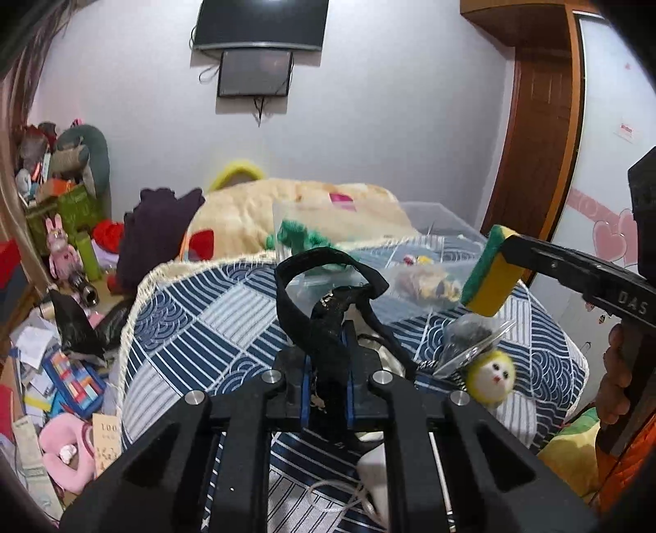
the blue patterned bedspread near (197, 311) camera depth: 0.253 m
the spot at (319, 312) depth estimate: 0.112 m
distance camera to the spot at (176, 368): 0.192 m
